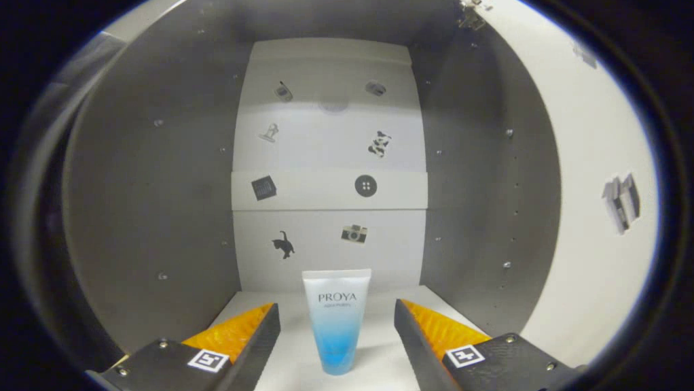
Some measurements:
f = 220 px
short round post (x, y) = No short round post in view.
white-and-blue cosmetic tube position in the image = <336, 320>
